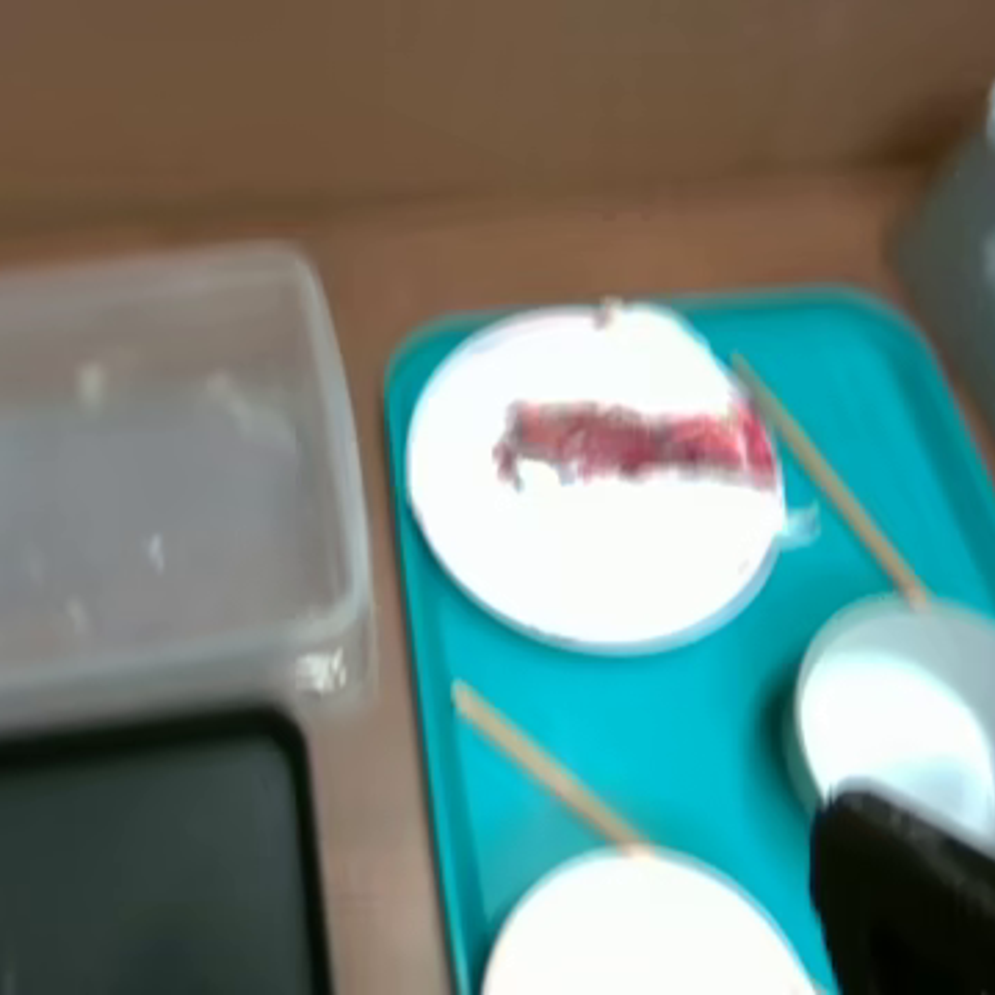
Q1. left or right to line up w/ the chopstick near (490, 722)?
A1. right

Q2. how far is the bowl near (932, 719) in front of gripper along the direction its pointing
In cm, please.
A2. 25.2

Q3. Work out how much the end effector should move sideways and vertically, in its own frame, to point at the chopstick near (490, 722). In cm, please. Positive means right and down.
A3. 4.7, 19.9

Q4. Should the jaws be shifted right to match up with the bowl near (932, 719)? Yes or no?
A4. Yes.

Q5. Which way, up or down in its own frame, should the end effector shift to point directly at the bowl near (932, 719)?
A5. down

